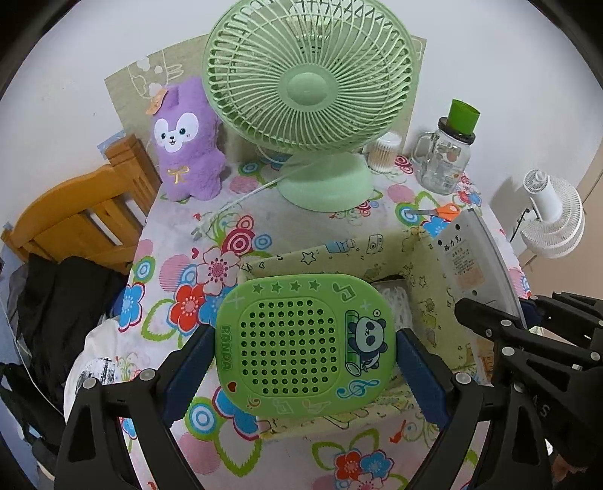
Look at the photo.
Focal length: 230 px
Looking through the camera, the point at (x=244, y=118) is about 199 mm away.
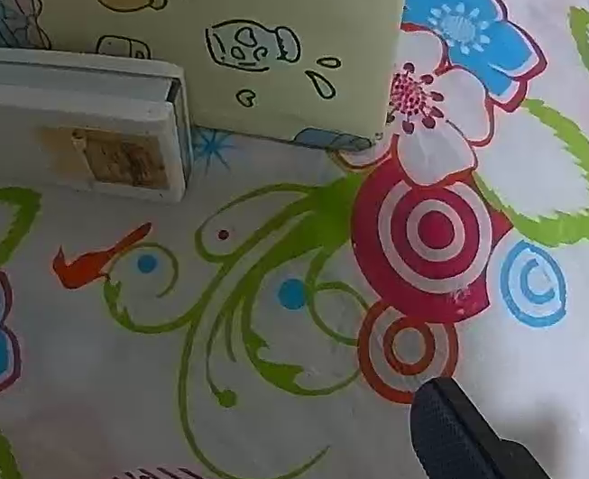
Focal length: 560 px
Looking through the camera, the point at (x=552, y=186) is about 181 mm away.
